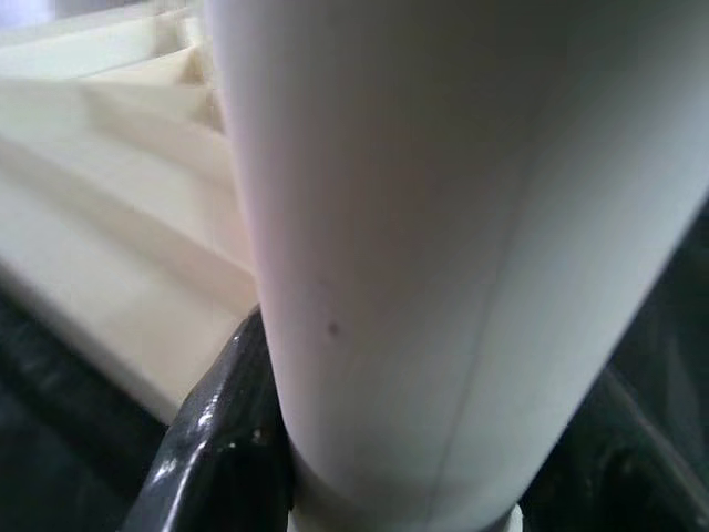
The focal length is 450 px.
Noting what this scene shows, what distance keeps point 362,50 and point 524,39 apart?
0.014 meters

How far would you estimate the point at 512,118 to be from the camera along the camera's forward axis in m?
0.041

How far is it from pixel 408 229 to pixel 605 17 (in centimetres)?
2.5

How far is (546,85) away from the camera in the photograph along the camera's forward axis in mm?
39

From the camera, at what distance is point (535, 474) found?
61 millimetres

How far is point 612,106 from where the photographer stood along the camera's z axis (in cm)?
4.0

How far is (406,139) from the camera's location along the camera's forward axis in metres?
0.044

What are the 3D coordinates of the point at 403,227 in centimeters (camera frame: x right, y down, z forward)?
(0.5, -0.4, 4.8)

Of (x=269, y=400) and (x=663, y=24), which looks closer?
(x=663, y=24)

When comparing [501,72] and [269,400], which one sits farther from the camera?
[269,400]

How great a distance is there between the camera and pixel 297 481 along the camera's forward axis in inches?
2.51

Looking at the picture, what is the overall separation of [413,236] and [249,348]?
0.104 feet

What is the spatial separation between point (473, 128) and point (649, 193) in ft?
0.069

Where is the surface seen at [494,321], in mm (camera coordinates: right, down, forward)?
(16, 7, 52)

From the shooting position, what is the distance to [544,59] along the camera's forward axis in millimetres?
38

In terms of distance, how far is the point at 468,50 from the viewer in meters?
0.038

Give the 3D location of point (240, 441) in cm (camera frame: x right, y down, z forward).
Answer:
(-1.4, 2.3, 5.6)

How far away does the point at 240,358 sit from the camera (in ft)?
0.210
